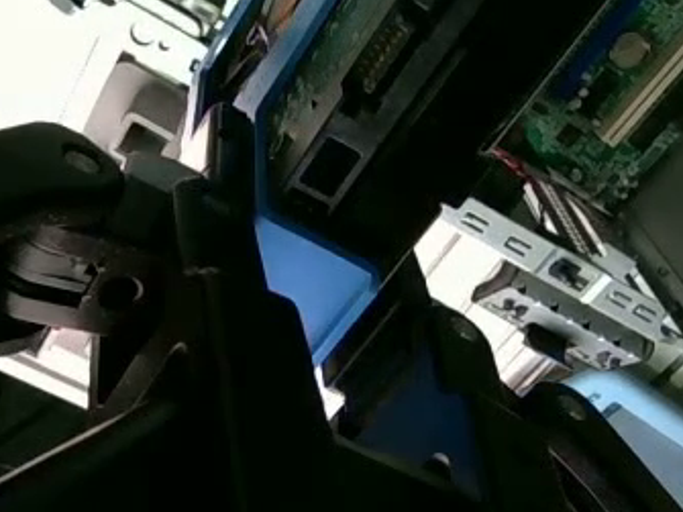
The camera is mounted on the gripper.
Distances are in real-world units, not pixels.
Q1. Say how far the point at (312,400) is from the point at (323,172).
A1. Around 2.1 inches, point to point.

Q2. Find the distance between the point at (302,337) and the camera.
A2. Around 3.8 inches.

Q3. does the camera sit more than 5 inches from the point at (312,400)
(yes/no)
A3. No.

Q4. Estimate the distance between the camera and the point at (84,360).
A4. Its depth is about 23.0 inches.

